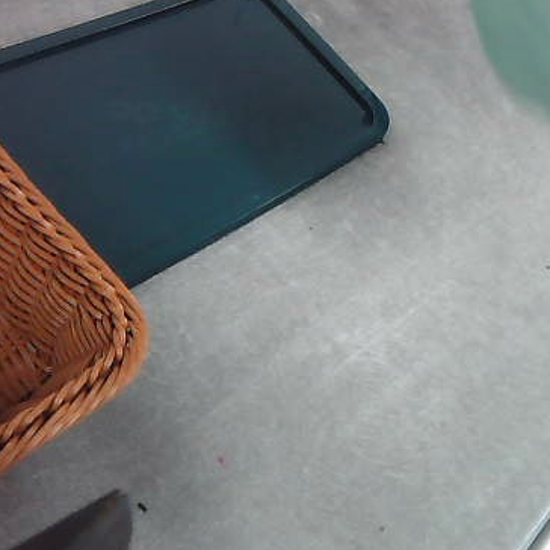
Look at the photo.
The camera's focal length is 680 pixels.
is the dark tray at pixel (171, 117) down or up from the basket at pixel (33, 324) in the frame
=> up
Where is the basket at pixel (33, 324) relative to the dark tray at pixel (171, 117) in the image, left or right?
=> left
